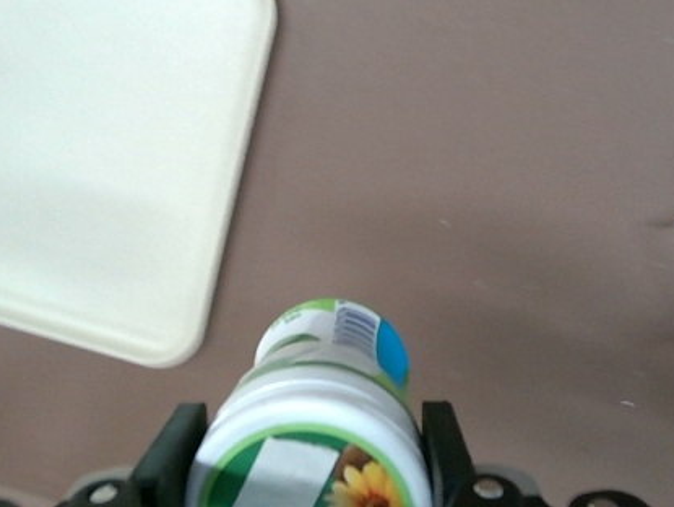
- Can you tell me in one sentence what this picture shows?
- A gripper's black fingers sit on either side of a white container with a green-edged flower label, above a brown surface with a pale, flat, round-cornered object on it.
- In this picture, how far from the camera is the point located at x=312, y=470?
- 5.2 inches.
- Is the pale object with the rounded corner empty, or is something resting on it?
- The part of it in view is empty.
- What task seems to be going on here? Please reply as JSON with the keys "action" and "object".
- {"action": "gripping or holding", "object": "white container with a flower on its label"}
